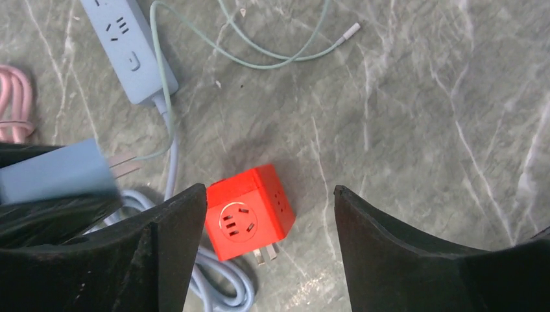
Input: Approaching the red cube socket to sweep it apart from the power strip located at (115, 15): come at it from the left or right, in camera terms?
Output: left
Input: If the power strip were turned to face toward the red cube socket, which way would it face in the image, left or right?
Output: right
